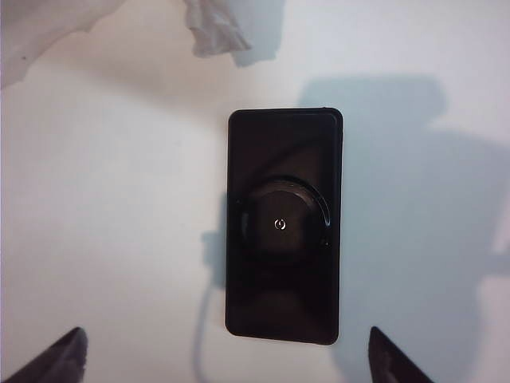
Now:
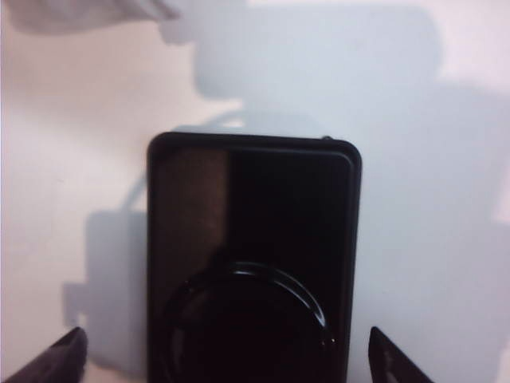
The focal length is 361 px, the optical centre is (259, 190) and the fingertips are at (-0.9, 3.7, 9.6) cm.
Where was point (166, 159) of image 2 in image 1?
[239, 122]
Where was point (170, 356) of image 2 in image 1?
[240, 229]
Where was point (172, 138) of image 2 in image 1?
[241, 113]
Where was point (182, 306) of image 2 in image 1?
[247, 200]
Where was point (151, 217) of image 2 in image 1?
[230, 153]
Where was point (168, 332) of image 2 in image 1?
[239, 215]
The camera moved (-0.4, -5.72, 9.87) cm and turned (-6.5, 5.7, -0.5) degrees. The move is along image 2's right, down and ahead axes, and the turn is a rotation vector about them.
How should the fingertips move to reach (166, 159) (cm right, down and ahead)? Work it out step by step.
Match in image 1: (239, 122)
Lens distortion: small
With the camera's turn undone = (239, 122) rotated by (6.5, -5.7, 0.5) degrees = (202, 77)
Parallax in y = 77 - 159 = -82 px
Pixels from centre = 77 - 190 = -113 px
Depth = (focal length * move down - pixels from centre * move ahead) / parallax = (361 * (-5.72) - (-113) * 9.87) / (-82) = (-2064.92 - (-1115.31)) / (-82) = -949.61 / (-82) = 11.6 cm
Right of the camera = (x - centre x) * depth / focal length = (166 - 259) * 11.6 / 361 = -3.0 cm
Down from the camera = (y - centre y) * depth / focal length = (159 - 190) * 11.6 / 361 = -1.0 cm
Offset = (right, down, depth) - fingertips = (-3.0, -1.0, 11.6) - (-0.9, 3.7, 9.6) = (-2.1, -4.7, 2.0) cm
Between the fingers? no
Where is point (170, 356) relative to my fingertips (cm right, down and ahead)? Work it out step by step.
Match in image 1: (240, 229)
Lens distortion: small
With the camera's turn undone = (240, 229) rotated by (6.5, -5.7, 0.5) degrees = (204, 188)
Parallax in y = 188 - 356 = -168 px
Pixels from centre = 188 - 190 = -2 px
Depth = (focal length * move down - pixels from centre * move ahead) / parallax = (361 * (-5.72) - (-2) * 9.87) / (-168) = (-2064.92 - (-19.74)) / (-168) = -2045.18 / (-168) = 12.2 cm
Right of the camera = (x - centre x) * depth / focal length = (170 - 259) * 12.2 / 361 = -3.0 cm
Down from the camera = (y - centre y) * depth / focal length = (356 - 190) * 12.2 / 361 = 5.6 cm
Offset = (right, down, depth) - fingertips = (-3.0, 5.6, 12.2) - (-0.9, 3.7, 9.6) = (-2.1, 1.9, 2.6) cm
Between the fingers? no
